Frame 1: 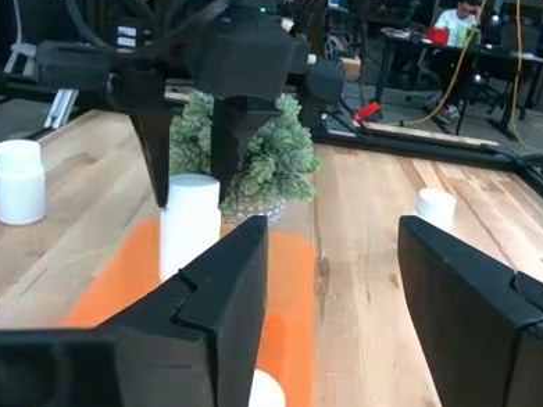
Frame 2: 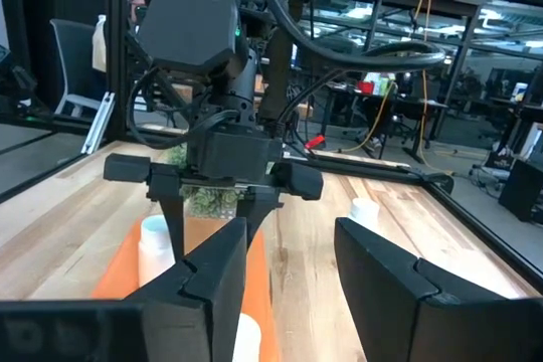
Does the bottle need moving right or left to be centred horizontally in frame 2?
Left
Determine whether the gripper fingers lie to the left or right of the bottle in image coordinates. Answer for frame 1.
Right
